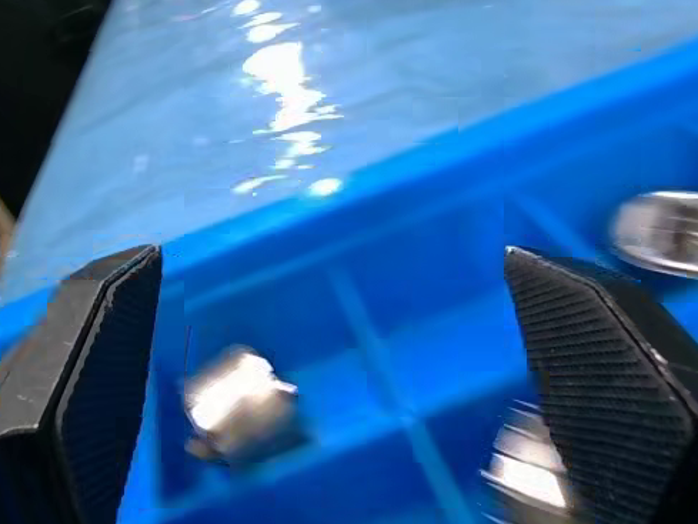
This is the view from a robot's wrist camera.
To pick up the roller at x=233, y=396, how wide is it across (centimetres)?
That'd be about 2.7 cm.
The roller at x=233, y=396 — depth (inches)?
That's 5.2 in.
